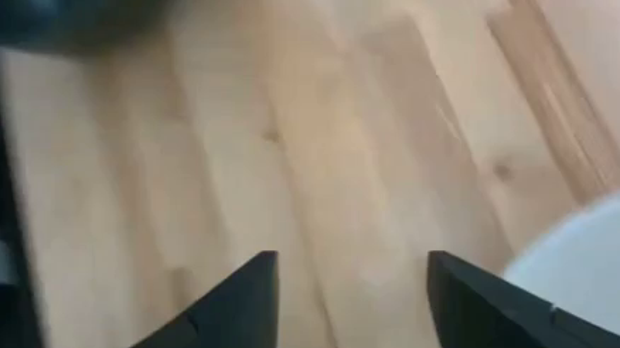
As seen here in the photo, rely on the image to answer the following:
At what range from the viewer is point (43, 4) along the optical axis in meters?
0.29

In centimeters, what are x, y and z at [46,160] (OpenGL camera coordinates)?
(-17.6, 0.9, -30.9)

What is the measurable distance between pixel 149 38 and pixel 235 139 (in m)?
0.09

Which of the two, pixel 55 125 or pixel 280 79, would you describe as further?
pixel 55 125

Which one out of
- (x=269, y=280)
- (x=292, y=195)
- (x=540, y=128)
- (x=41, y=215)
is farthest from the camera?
(x=41, y=215)

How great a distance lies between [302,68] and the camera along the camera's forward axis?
25.5 cm

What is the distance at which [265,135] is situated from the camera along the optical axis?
0.26 meters

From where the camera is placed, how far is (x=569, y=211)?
19.9 cm

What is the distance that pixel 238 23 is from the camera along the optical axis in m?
0.27

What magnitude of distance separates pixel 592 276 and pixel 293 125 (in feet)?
0.51

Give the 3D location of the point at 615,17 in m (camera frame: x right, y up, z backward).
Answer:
(0.138, 0.071, -0.207)

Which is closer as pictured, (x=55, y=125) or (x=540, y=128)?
(x=540, y=128)

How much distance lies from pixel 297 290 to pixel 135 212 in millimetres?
114

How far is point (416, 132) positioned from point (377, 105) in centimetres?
2.5

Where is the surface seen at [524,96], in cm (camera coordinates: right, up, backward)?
(10.0, 3.6, -21.4)

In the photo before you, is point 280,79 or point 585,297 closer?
point 585,297

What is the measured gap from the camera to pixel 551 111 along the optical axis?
0.21 m

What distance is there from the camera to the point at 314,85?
9.87 inches

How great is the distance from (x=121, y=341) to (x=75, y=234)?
74mm

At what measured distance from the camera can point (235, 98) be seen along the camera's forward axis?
0.27 m

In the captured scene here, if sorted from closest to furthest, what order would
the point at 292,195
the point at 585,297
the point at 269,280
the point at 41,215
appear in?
the point at 269,280 < the point at 585,297 < the point at 292,195 < the point at 41,215

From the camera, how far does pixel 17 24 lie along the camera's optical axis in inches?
10.83

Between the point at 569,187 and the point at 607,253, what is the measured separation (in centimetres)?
3.8
